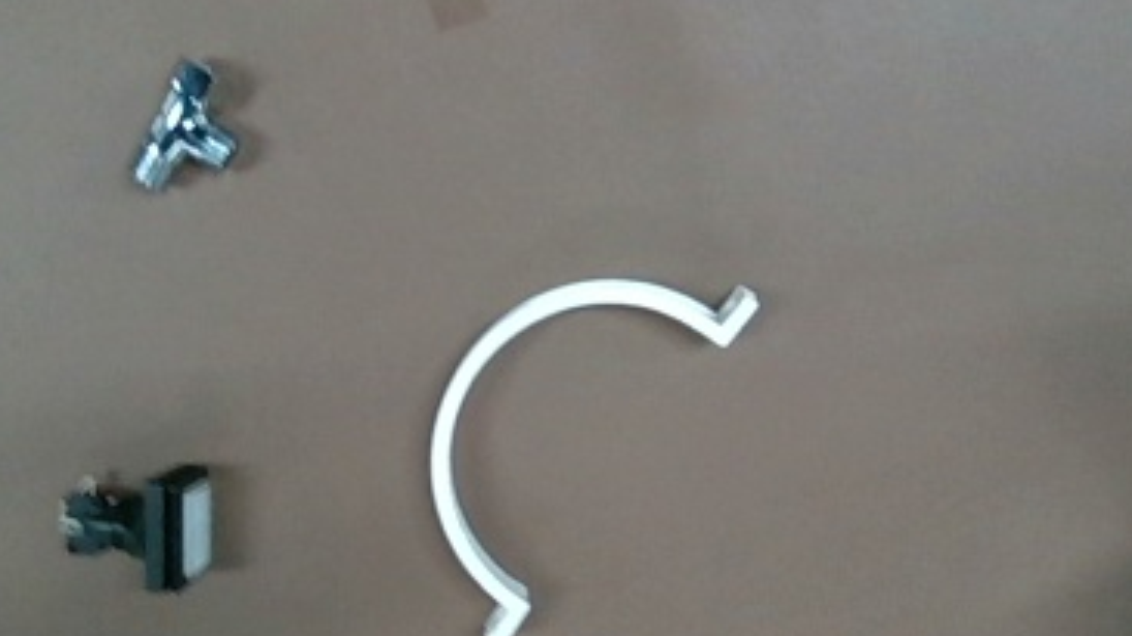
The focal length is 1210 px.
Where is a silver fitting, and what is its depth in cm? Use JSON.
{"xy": [184, 131], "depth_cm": 52.3}
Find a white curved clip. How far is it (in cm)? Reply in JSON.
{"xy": [721, 324], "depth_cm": 54.3}
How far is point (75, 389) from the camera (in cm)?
54.2
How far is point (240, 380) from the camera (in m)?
0.547
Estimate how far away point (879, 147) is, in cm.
55.8
